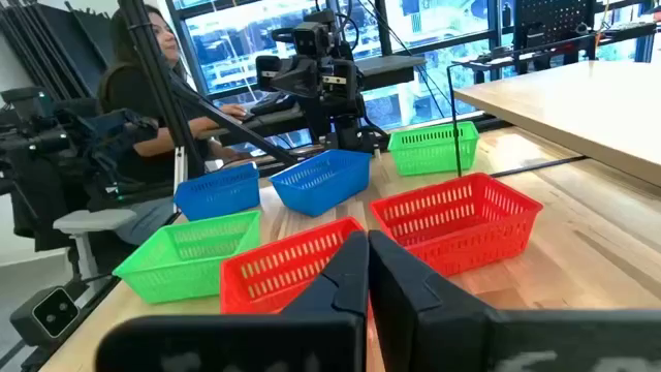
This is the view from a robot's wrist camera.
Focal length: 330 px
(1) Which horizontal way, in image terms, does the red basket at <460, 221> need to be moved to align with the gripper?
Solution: left
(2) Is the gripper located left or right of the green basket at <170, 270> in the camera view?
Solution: right
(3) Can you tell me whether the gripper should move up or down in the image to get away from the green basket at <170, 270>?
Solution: up
